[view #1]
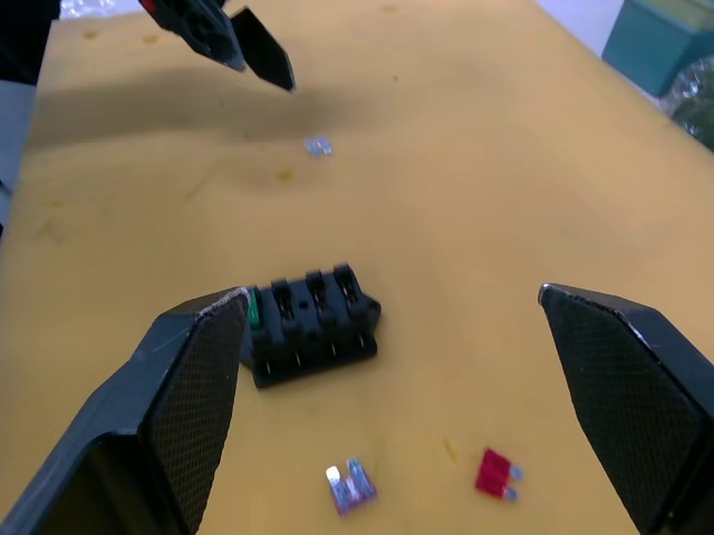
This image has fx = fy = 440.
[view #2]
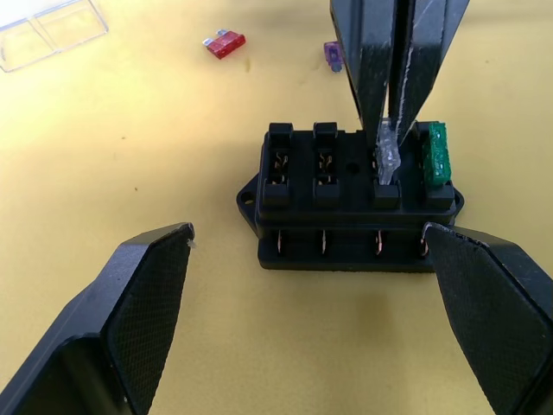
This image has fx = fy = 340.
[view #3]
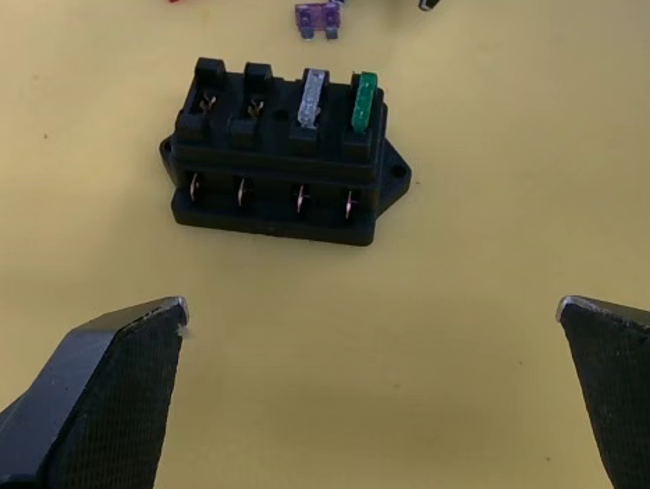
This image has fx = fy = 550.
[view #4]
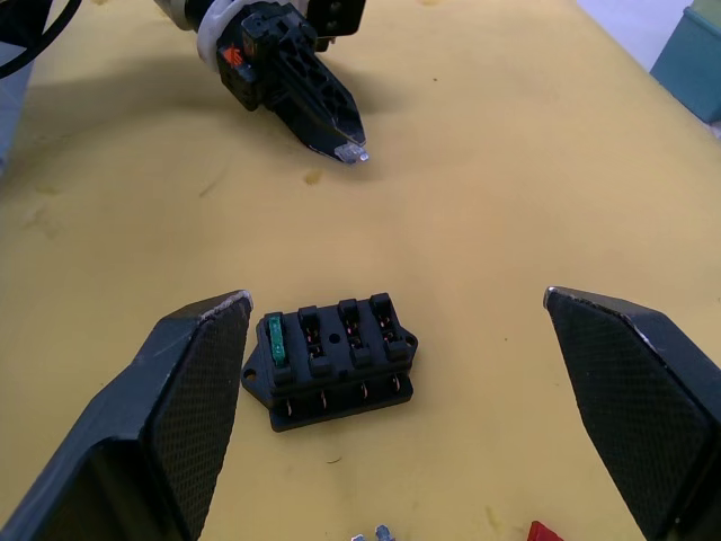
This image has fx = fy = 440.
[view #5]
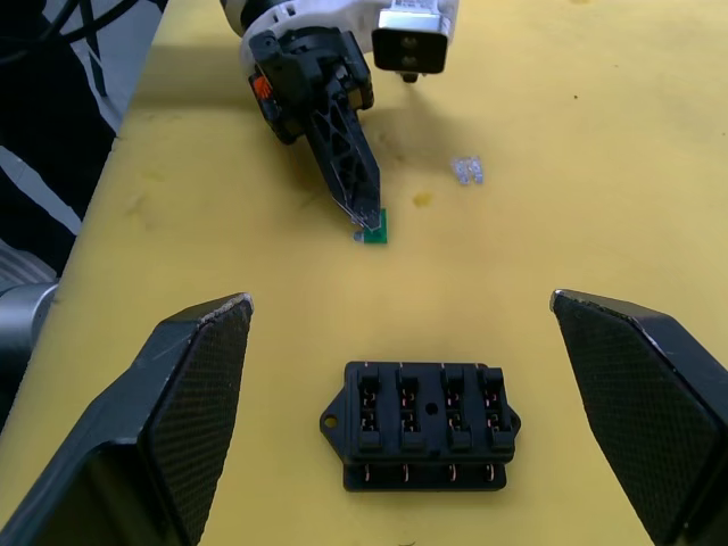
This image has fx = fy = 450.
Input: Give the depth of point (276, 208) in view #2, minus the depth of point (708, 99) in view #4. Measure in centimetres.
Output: -27.4
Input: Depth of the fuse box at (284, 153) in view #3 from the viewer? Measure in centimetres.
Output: 15.5
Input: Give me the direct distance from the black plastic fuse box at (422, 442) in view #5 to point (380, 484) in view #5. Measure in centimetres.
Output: 2.7
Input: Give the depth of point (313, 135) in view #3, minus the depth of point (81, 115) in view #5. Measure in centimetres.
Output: -68.1
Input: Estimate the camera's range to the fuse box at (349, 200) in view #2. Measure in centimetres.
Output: 10.4
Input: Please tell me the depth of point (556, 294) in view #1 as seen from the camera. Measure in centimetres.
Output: 9.8
